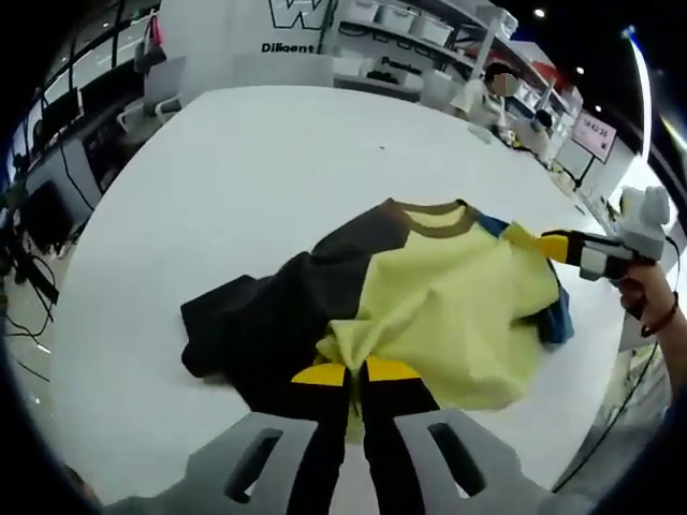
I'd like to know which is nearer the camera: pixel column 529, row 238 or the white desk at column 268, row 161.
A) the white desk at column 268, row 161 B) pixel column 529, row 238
B
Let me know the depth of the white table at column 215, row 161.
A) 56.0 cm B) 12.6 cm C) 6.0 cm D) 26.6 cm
D
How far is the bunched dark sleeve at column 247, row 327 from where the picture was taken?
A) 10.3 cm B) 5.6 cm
A
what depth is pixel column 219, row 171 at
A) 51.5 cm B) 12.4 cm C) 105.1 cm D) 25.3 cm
D
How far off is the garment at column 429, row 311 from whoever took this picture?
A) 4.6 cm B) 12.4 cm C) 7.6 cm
B
